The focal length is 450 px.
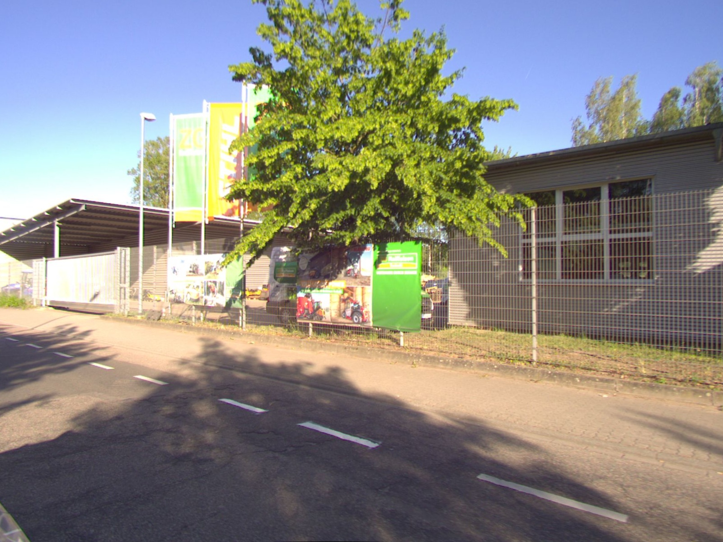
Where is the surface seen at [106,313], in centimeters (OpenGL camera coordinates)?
(-1044, -169, -1785)

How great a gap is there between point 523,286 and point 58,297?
21.6m

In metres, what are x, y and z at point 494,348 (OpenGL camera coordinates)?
(2.69, -1.53, -9.36)

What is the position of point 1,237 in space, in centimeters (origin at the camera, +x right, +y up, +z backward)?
(-2783, 253, -3309)

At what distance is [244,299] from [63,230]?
26536mm

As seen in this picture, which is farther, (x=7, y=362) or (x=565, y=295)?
(x=565, y=295)

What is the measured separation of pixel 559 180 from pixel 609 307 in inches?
126

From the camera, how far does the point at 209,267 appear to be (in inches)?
511

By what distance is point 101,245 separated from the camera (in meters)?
39.5

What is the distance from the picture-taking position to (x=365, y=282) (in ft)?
30.9

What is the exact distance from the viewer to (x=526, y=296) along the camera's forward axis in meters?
11.9

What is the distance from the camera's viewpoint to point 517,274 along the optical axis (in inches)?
475

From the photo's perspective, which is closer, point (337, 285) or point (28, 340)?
point (337, 285)

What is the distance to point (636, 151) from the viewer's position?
412 inches

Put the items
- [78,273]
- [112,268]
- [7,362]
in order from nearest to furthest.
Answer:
[7,362]
[112,268]
[78,273]

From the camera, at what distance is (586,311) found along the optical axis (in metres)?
11.0

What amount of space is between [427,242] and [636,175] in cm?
487

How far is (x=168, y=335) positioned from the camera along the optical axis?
13095 mm

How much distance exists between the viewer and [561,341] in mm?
10770

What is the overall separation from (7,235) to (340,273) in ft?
113

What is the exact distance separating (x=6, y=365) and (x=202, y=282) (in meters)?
5.56

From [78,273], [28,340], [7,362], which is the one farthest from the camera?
[78,273]

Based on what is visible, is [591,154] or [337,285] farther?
[591,154]
